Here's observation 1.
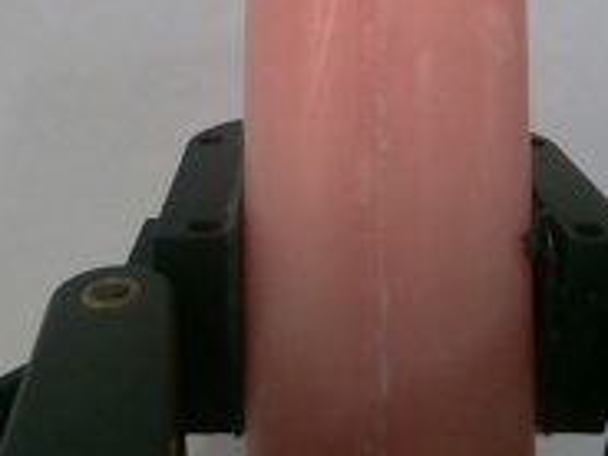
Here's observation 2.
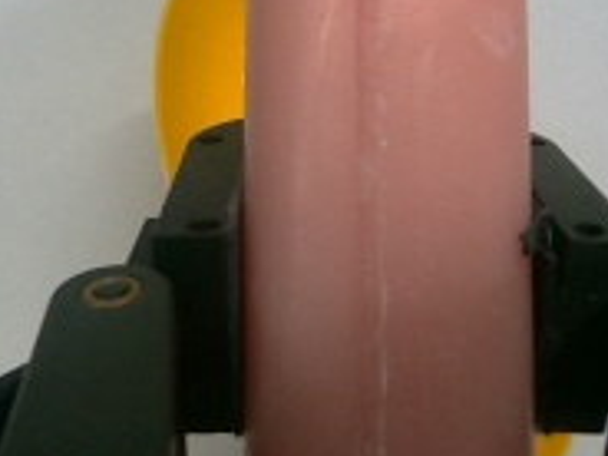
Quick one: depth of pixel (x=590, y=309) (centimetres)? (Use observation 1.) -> 7.6
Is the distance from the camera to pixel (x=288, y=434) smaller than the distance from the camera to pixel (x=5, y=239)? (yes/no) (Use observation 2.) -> yes
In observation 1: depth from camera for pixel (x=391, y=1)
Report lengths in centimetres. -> 6.6
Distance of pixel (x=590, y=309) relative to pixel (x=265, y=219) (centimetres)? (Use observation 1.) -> 3.6
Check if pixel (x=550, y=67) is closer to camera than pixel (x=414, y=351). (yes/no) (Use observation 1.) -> no
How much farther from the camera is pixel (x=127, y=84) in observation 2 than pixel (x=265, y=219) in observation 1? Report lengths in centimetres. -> 11.8
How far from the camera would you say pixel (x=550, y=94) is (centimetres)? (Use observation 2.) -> 20.3
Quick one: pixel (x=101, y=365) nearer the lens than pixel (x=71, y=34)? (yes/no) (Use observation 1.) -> yes
